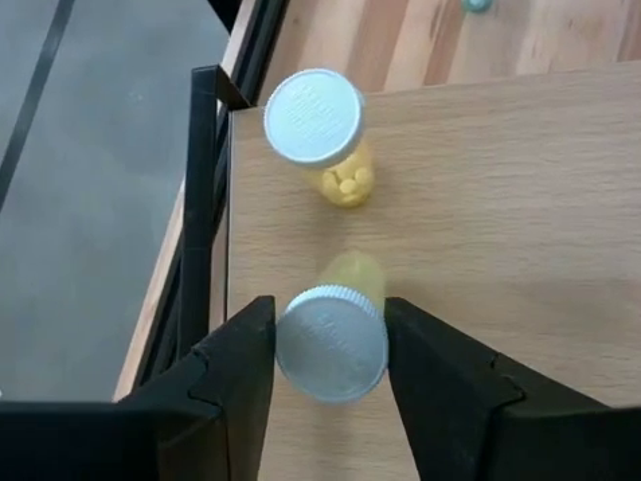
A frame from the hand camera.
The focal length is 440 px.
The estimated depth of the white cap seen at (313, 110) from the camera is 109 mm.
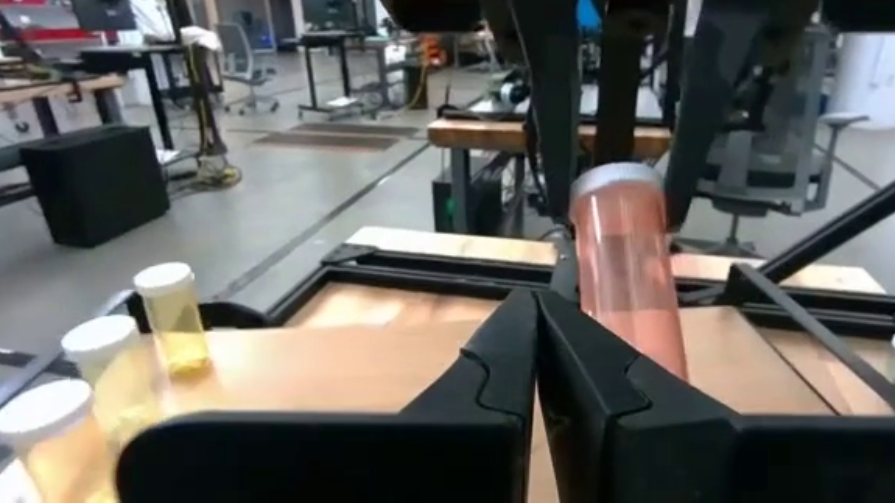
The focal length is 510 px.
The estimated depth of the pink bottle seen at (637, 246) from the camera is 144 mm.
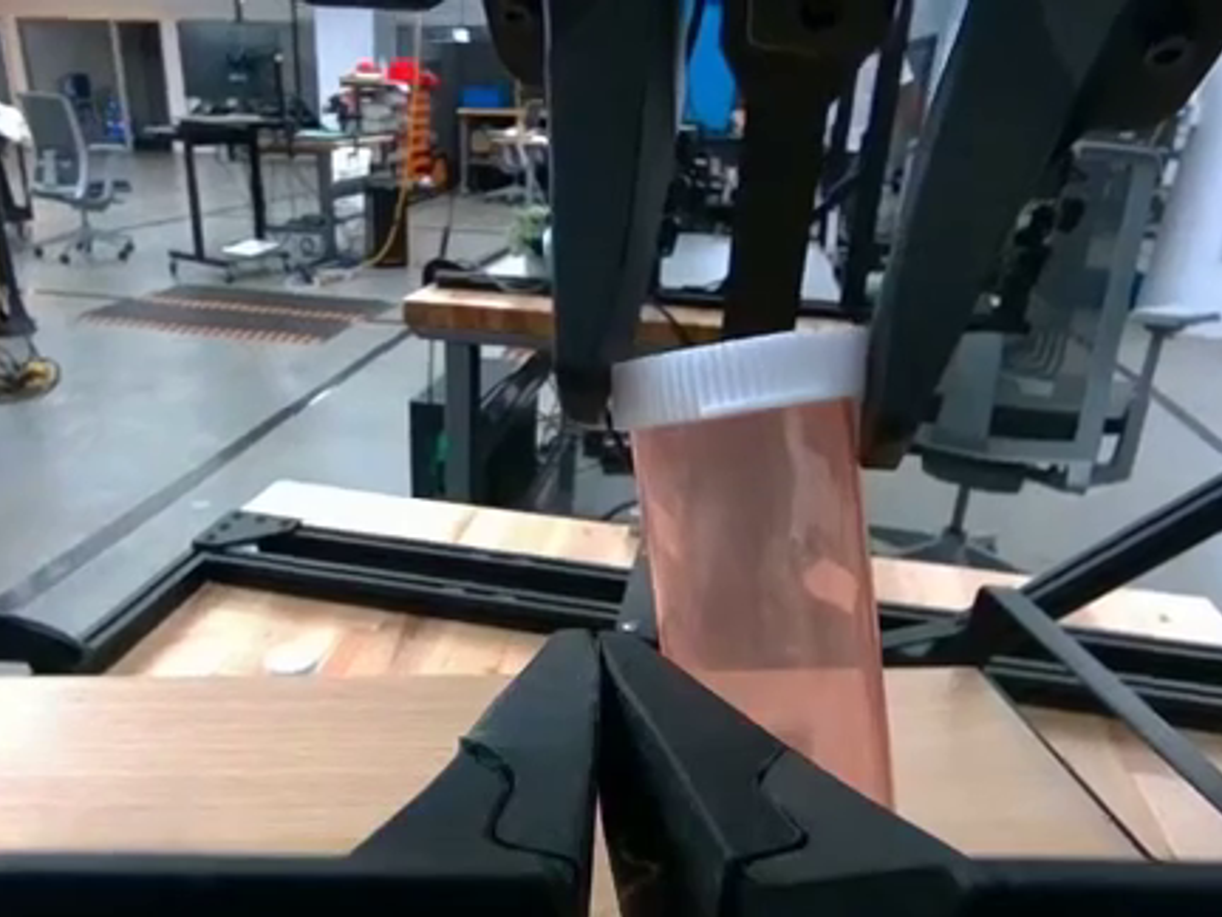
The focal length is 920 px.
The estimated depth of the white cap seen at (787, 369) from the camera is 131 mm.
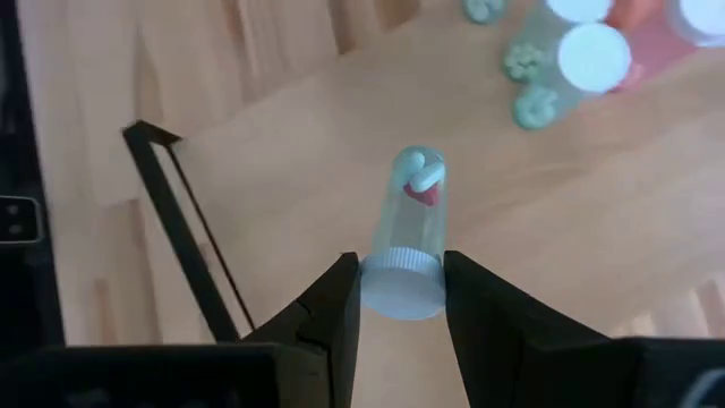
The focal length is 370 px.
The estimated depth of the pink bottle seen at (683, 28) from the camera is 138 mm.
